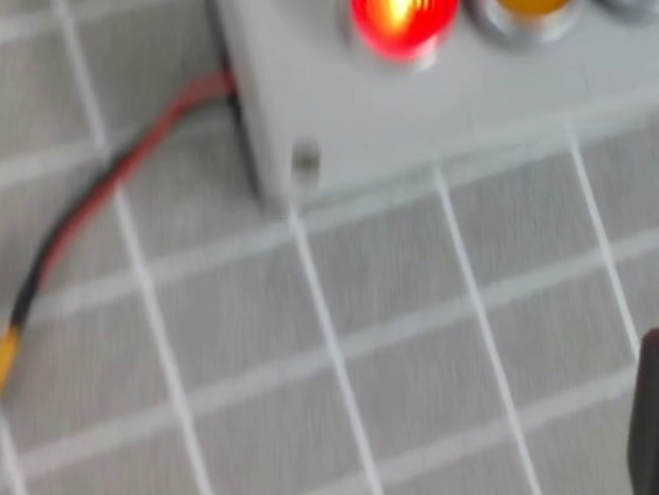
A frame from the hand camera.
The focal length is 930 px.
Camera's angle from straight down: 10°
